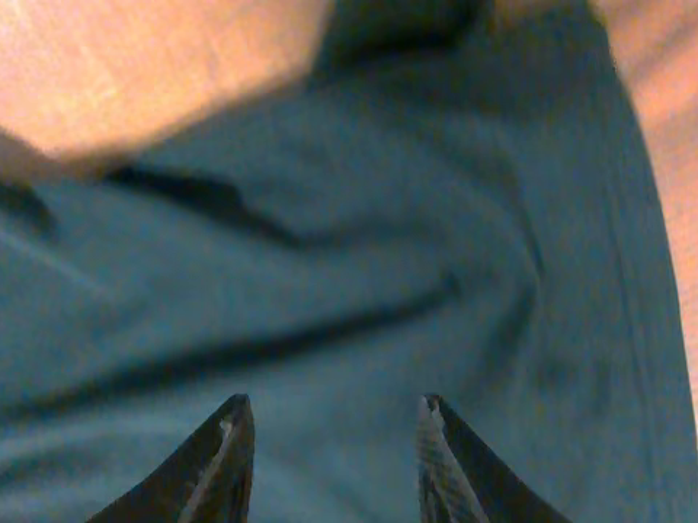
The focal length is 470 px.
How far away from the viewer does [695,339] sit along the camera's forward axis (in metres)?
0.195

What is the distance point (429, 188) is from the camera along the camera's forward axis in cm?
19.9

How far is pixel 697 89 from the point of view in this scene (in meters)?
0.176

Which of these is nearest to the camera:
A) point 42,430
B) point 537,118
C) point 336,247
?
point 537,118

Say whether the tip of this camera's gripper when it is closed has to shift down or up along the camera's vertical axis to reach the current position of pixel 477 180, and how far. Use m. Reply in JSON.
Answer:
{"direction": "up", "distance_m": 0.068}

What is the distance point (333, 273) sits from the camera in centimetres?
21.2

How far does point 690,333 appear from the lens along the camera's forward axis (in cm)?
19.5

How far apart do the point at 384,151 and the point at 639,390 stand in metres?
0.148

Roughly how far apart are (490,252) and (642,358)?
7.7cm

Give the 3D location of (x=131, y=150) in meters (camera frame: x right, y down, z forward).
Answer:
(-0.102, -0.052, 0.217)

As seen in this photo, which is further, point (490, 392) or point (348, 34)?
point (490, 392)

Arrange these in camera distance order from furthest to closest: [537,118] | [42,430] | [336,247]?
[42,430], [336,247], [537,118]

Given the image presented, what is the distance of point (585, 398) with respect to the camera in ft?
0.679

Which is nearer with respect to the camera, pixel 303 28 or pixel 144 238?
pixel 303 28

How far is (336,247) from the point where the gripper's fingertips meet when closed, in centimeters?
12.2

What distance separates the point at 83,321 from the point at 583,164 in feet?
0.773

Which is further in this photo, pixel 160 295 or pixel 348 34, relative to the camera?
pixel 160 295

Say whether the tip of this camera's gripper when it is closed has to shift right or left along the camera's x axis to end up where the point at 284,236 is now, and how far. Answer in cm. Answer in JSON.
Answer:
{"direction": "left", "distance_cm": 2.6}

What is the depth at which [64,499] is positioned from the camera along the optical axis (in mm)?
255

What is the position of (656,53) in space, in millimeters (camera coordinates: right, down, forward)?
(114, -77, 176)

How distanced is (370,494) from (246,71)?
206mm

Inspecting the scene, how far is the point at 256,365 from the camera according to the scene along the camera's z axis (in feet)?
0.731

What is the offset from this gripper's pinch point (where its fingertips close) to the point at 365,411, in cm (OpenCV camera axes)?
(1.1, 3.6, 12.8)

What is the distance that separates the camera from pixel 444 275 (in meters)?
0.205

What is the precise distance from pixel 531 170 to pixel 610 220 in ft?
0.121

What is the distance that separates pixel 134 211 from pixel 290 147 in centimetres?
8.0

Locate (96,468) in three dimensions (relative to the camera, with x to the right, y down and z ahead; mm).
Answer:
(-134, 110, 245)
